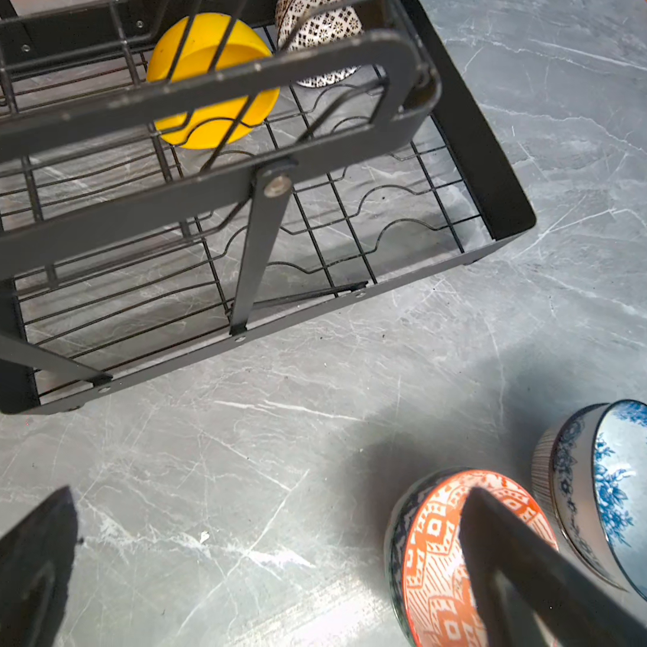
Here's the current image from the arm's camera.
Prompt: The blue floral bowl at (618, 485) stays where it is. Does the rack at (377, 217) need to be moved left or right to reach it?
Response: Right

Prompt: Is the rack at (377, 217) down or up from the blue floral bowl at (618, 485), going by the image?
Response: Up

Prompt: If the camera-carrying gripper advances 72 millimeters, do the fingertips travel past the point even with the blue floral bowl at (618, 485)? Answer yes or no.
Response: No

